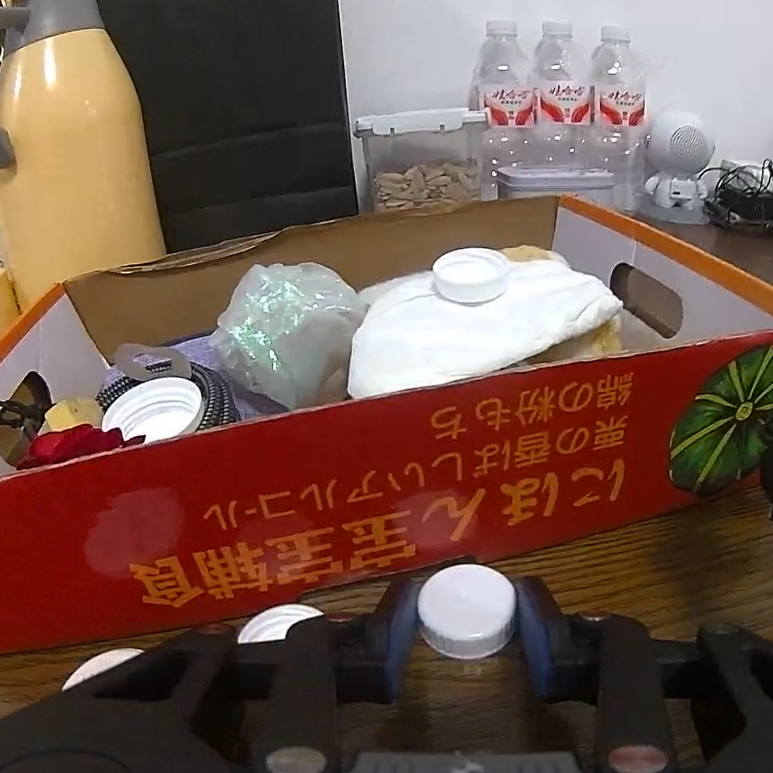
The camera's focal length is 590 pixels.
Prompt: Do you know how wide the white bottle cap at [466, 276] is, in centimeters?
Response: 2.9 centimeters or so.

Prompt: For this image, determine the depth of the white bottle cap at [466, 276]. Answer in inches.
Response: About 8.5 inches from the camera.

